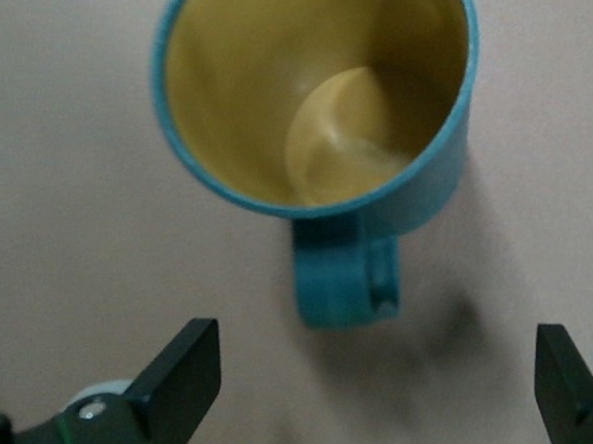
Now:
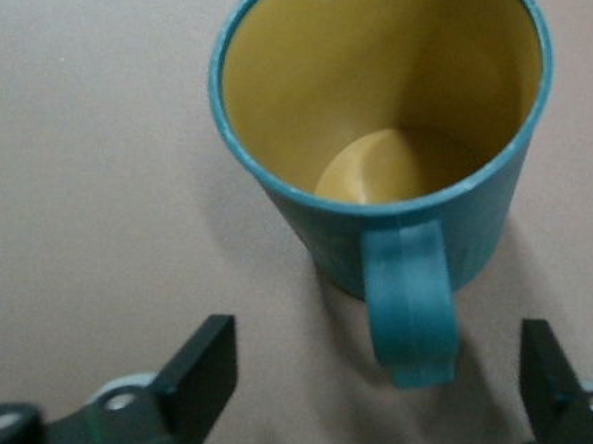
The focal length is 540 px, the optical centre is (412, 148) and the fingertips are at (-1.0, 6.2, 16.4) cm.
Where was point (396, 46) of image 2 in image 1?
out of view
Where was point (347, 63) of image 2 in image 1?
[306, 18]
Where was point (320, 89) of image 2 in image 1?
[280, 45]
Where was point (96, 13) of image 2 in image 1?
out of view
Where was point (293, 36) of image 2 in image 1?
[243, 5]
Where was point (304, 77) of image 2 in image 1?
[261, 38]
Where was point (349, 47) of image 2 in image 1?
[305, 5]
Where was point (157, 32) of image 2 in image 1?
out of view
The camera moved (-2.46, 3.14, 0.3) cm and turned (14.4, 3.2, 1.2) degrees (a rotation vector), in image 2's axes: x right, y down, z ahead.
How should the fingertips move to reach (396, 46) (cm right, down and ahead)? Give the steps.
Match in image 1: out of view, so can't triangulate
Depth: about 18.0 cm
Right of the camera = (x - centre x) * depth / focal length = (396 - 412) * 18.0 / 540 = -0.5 cm
Down from the camera = (y - centre y) * depth / focal length = (46 - 148) * 18.0 / 540 = -3.4 cm
Offset = (right, down, depth) - fingertips = (-0.5, -3.4, 18.0) - (-1.0, 6.2, 16.4) = (0.5, -9.6, 1.6) cm
Is that point where the fingertips would close? no
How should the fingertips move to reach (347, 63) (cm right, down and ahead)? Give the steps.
Match in image 1: (306, 18)
Lens distortion: small
Without the rotation = (306, 18) rotated by (-14.4, -3.2, -1.2) degrees = (276, 158)
Shift in y = 158 - 63 = 95 px
Pixels from centre = 158 - 148 = 10 px
Depth = (focal length * move down - pixels from centre * move ahead) / shift = (540 * 3.14 - 10 * 0.3) / 95 = (1695.6 - 3) / 95 = 1692.6 / 95 = 17.8 cm
Right of the camera = (x - centre x) * depth / focal length = (347 - 412) * 17.8 / 540 = -2.1 cm
Down from the camera = (y - centre y) * depth / focal length = (63 - 148) * 17.8 / 540 = -2.8 cm
Offset = (right, down, depth) - fingertips = (-2.1, -2.8, 17.8) - (-1.0, 6.2, 16.4) = (-1.1, -9.0, 1.4) cm
Is that point where the fingertips would close? no
